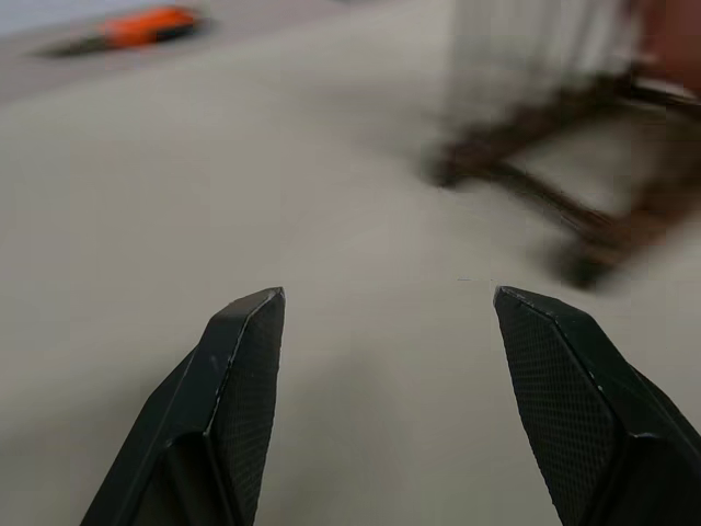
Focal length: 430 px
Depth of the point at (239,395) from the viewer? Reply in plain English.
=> That's 2.7 inches.
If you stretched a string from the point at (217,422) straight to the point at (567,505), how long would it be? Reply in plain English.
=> My estimate is 2.3 inches.
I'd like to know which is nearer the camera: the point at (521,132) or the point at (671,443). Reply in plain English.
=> Looks like the point at (671,443).
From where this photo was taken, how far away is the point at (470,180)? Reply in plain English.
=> The camera is 9.9 inches from the point at (470,180).
